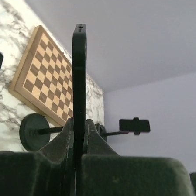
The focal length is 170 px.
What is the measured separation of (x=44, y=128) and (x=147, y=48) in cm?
58.0

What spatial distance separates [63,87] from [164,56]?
1.733ft

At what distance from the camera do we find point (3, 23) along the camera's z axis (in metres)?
0.458

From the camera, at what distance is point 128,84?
1070mm

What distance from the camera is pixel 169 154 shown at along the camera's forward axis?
0.856 metres

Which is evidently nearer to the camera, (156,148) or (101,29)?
(101,29)

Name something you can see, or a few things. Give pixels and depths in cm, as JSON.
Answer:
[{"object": "phone", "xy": [79, 77], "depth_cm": 9.3}]

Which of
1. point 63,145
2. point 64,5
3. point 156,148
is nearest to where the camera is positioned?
point 63,145

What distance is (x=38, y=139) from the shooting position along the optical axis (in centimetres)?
46.9

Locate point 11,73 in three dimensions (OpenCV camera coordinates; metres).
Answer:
(-0.233, -0.066, 0.451)

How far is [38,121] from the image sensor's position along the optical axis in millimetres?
484

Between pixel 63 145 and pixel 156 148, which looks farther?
pixel 156 148

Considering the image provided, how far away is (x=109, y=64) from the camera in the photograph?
2.907 feet

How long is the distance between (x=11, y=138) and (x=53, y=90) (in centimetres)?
21.4

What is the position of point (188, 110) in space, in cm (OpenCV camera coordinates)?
(46.8, 6.6, 90.6)

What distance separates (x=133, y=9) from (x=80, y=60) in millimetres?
622

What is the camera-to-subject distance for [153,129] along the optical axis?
0.935 meters

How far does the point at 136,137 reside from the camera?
3.126ft
